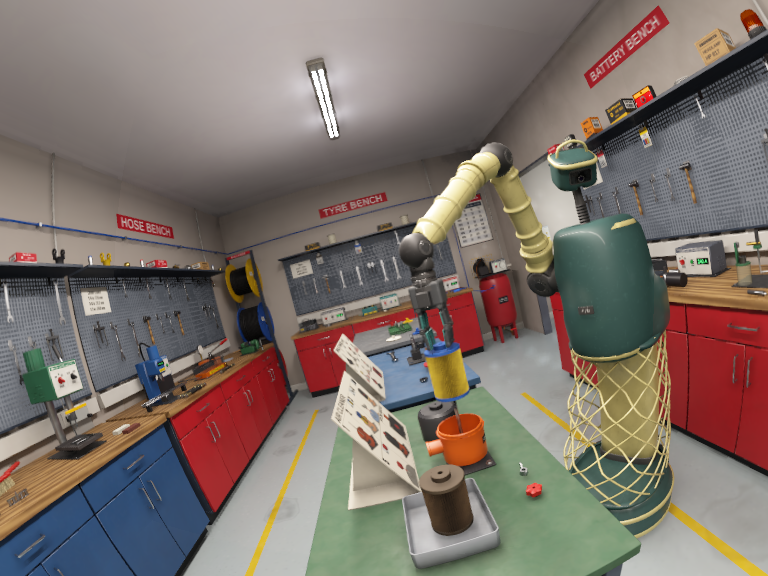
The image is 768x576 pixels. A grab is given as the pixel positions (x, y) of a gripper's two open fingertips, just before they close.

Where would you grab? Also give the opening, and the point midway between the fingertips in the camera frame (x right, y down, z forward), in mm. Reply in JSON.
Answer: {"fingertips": [[522, 495], [546, 491]], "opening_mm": 54, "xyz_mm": [329, 450, 609]}

